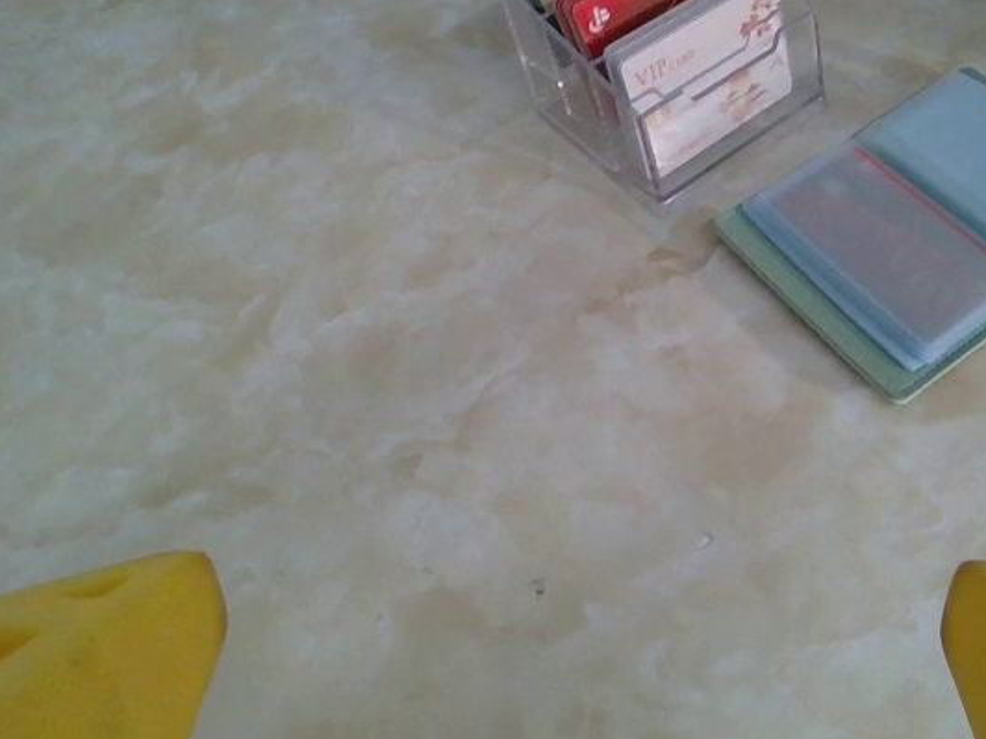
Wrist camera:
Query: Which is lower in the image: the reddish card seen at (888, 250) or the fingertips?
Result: the fingertips
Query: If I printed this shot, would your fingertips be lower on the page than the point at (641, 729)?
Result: nope
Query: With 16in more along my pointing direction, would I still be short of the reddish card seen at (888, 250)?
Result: nope
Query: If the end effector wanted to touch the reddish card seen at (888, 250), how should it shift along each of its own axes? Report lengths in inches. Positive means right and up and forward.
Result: [4.7, -1.0, 7.9]
